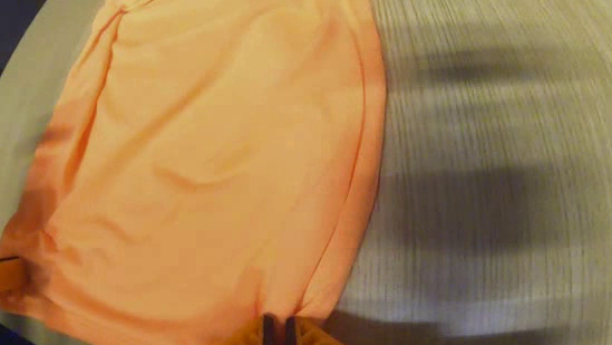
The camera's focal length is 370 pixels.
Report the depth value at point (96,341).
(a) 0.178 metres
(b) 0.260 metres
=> a
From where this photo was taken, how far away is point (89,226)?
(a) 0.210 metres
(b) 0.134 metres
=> a
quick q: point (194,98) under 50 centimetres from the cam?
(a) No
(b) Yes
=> b
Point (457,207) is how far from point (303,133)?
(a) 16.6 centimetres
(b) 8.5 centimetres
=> b
